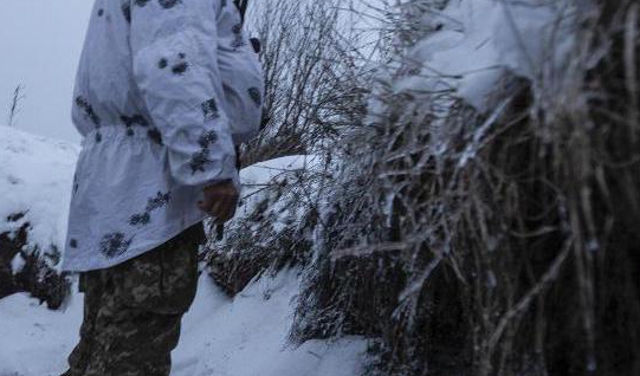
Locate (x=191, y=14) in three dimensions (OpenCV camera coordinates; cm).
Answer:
(-35, -47, 183)

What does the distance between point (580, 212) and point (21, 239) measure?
3920 mm

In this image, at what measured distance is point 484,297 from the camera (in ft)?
4.27

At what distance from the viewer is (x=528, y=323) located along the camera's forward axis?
1.28 metres

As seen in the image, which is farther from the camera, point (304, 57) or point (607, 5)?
point (304, 57)

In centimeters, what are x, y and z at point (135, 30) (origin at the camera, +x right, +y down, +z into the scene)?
(-51, -44, 185)

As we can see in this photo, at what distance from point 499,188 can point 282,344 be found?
4.52 feet

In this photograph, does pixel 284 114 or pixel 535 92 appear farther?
pixel 284 114

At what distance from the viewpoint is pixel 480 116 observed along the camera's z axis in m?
1.31

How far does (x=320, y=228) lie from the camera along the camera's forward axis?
2.18 metres

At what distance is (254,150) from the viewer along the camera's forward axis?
546 cm

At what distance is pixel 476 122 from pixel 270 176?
276 cm

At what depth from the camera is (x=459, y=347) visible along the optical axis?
1623mm

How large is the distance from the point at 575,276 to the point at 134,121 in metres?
1.23

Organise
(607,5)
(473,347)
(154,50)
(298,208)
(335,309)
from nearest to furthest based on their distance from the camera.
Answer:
(607,5) → (473,347) → (154,50) → (335,309) → (298,208)

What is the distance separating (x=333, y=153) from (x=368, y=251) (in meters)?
1.01

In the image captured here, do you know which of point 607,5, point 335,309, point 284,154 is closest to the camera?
point 607,5

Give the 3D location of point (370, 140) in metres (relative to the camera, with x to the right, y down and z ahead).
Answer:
(0.12, -0.12, 1.78)

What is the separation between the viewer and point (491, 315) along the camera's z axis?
1.28 meters

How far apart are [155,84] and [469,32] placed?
767mm

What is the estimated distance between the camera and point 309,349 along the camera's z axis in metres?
2.12

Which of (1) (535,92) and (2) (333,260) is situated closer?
(1) (535,92)

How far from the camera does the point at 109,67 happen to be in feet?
6.32
